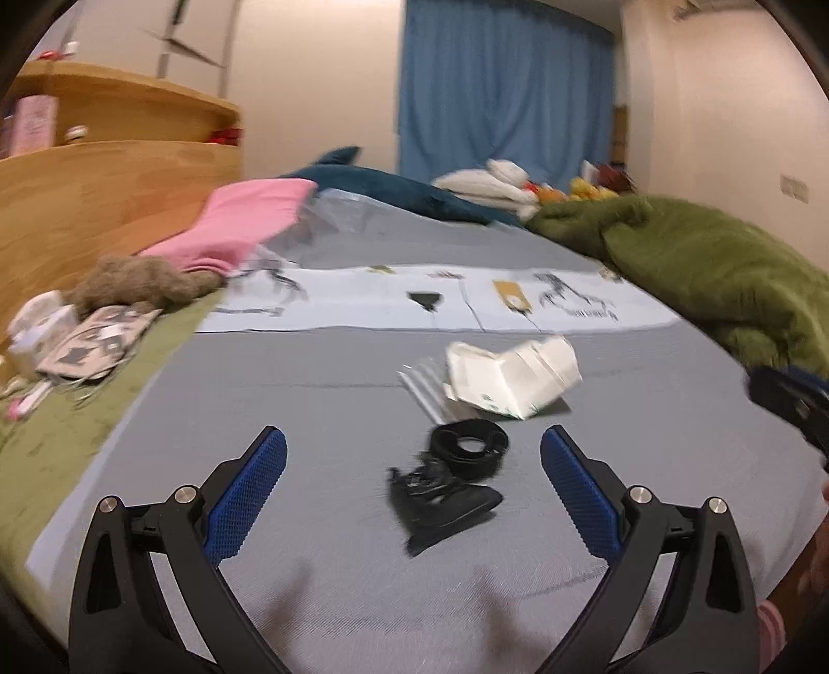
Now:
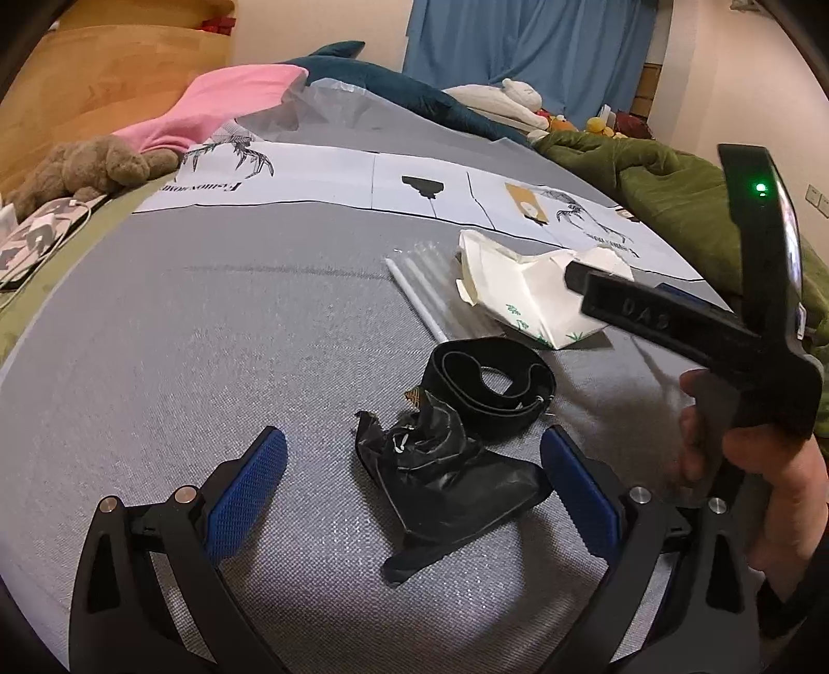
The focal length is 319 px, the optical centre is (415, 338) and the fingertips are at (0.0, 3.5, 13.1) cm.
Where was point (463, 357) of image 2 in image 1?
[448, 433]
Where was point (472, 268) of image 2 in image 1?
[456, 374]
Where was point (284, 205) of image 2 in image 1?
[321, 331]
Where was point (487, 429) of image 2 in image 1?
[463, 473]
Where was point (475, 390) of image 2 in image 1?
[456, 450]
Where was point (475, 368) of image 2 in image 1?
[455, 439]
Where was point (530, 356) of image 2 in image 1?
[494, 427]
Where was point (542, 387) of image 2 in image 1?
[499, 445]
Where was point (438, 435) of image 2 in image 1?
[434, 476]
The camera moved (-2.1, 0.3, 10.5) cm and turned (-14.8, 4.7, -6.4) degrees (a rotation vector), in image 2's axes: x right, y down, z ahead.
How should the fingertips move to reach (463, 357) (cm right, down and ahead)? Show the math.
In image 1: (448, 433)
Lens distortion: small
With the camera's turn undone = (448, 433) rotated by (14.8, -4.7, 6.4) degrees = (415, 349)
Shift in x = 415 - 463 = -48 px
Pixels from centre = 415 - 415 = 0 px
Depth = (focal length · move right - pixels from centre · move ahead) / shift = (319 · (-2.1) - 0 · 10.5) / (-48) = (-669.9 - 0) / (-48) = -669.9 / (-48) = 14.0 cm
Right of the camera = (x - centre x) · depth / focal length = (463 - 415) · 14.0 / 319 = 2.1 cm
Down from the camera = (y - centre y) · depth / focal length = (357 - 338) · 14.0 / 319 = 0.8 cm
Offset = (right, down, depth) - fingertips = (2.1, 0.8, 14.0) - (0.0, 3.5, 13.1) = (2.1, -2.7, 0.9) cm
Would closing now pinch that exact spot? no
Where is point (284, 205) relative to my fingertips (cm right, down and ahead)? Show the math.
In image 1: (321, 331)
Lens distortion: too large to triangulate
Estimated depth ≈ 27.5 cm
Right of the camera ≈ -12.8 cm
Down from the camera ≈ -13.0 cm
Offset = (right, down, depth) - fingertips = (-12.8, -13.0, 27.5) - (0.0, 3.5, 13.1) = (-12.8, -16.5, 14.4) cm
Would closing now pinch that exact spot? no
